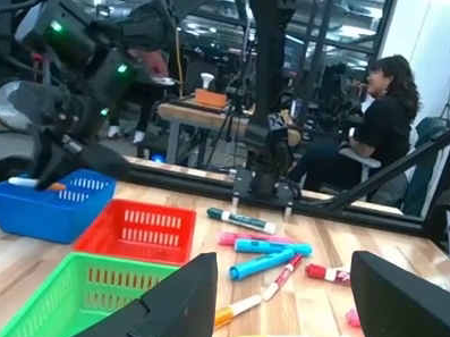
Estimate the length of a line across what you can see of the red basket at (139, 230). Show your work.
Physical size ~ 12.8 cm
Edges: (93, 224), (192, 239)
Apparent size = sqrt((192 - 93)**2 + (239 - 224)**2) = 100 px
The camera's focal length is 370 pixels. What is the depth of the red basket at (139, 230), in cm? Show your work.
Distance = focal length * physical size / apparent size = 370 * 12.8 / 100 = 47.4 cm
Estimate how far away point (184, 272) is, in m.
0.088
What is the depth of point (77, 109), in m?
0.443
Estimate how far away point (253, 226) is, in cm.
62.4
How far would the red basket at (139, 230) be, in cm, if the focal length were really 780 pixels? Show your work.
Distance = focal length * physical size / apparent size = 780 * 12.8 / 100 = 99.8 cm
